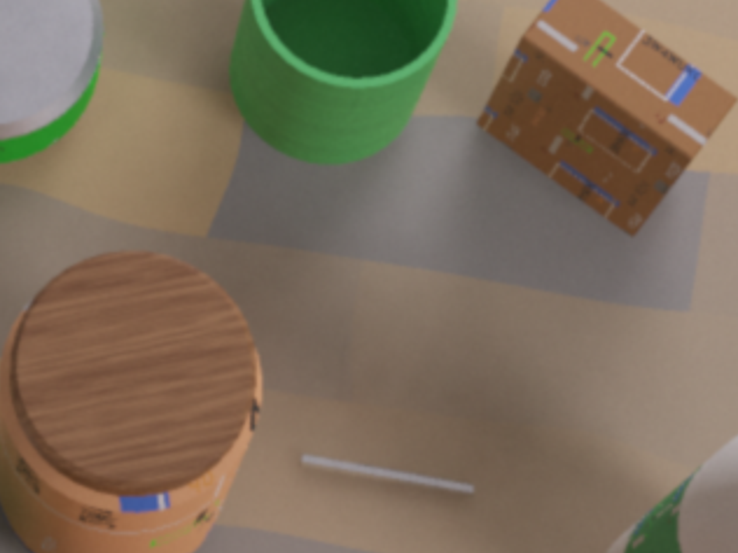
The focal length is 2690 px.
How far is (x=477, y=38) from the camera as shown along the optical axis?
1010 mm

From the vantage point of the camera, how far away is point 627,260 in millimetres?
992

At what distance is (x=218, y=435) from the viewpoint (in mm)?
801

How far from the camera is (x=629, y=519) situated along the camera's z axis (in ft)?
3.16

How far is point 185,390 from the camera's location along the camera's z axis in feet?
2.64

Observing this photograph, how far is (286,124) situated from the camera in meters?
0.96
